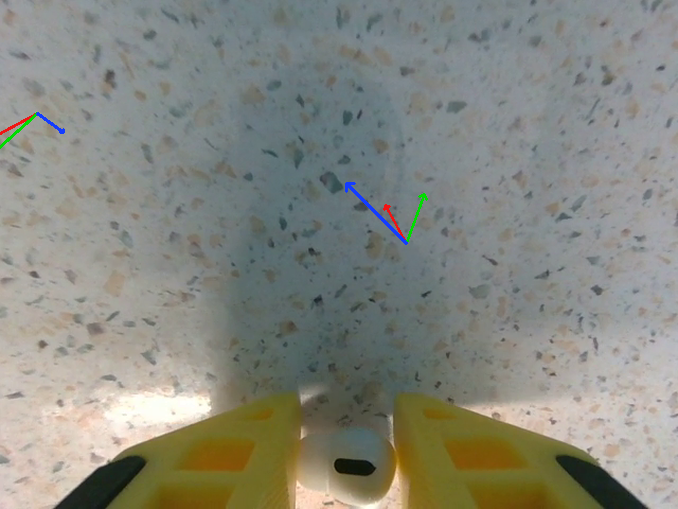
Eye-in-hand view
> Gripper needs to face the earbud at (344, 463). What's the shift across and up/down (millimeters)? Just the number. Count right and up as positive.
[0, -3]
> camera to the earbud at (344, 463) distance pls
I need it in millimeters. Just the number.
85
